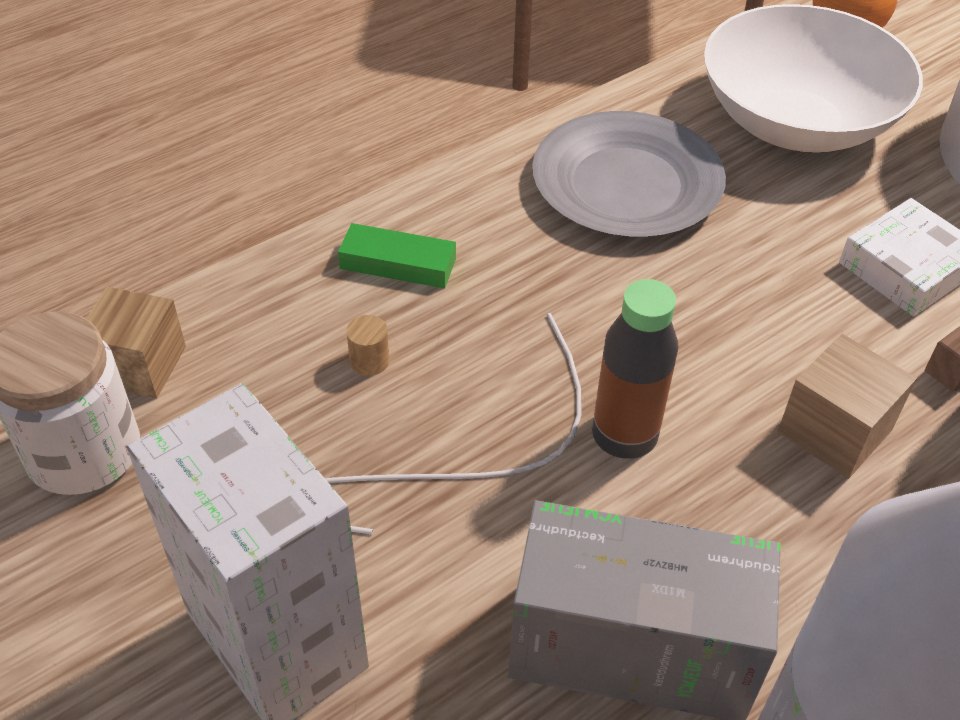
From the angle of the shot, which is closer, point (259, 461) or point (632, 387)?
point (259, 461)

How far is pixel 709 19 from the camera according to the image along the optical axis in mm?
2202

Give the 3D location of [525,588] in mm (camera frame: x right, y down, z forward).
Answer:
(23, 117, 585)

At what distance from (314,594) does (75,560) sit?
0.213 m

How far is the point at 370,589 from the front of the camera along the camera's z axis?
2.232 feet

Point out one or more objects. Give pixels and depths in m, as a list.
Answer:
- cylinder (368, 345): 0.764 m
- bottle (636, 371): 0.679 m

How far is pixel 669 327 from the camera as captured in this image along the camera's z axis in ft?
2.205

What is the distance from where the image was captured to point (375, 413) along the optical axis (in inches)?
30.17

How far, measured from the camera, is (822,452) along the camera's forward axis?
741mm

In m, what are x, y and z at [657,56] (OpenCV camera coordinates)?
(0.328, -0.562, 2.120)

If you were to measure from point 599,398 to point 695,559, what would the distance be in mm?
154

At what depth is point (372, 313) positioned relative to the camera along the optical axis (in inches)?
32.51

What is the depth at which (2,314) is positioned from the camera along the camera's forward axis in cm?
167.4

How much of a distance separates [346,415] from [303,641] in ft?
0.705

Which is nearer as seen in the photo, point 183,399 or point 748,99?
point 183,399

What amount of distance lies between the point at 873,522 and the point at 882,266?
45.0 cm

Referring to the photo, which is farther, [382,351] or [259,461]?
[382,351]

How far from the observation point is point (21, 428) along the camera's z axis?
66.5 cm
